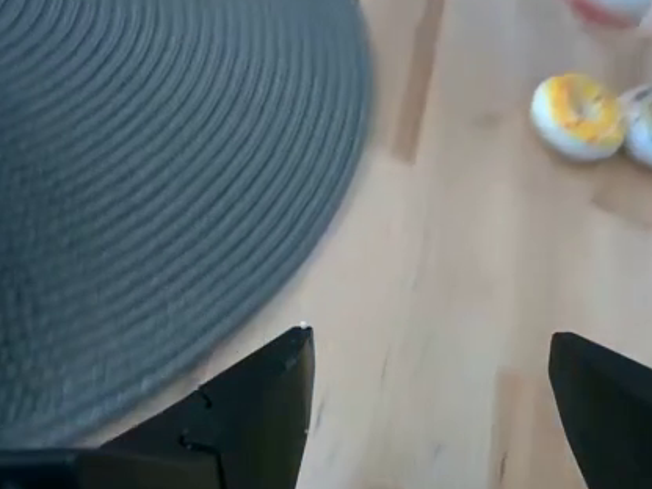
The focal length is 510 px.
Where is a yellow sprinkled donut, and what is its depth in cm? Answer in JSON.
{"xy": [574, 107], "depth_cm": 24.4}
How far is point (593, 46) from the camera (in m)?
0.30
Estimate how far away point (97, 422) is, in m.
0.14
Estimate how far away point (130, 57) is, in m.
0.19
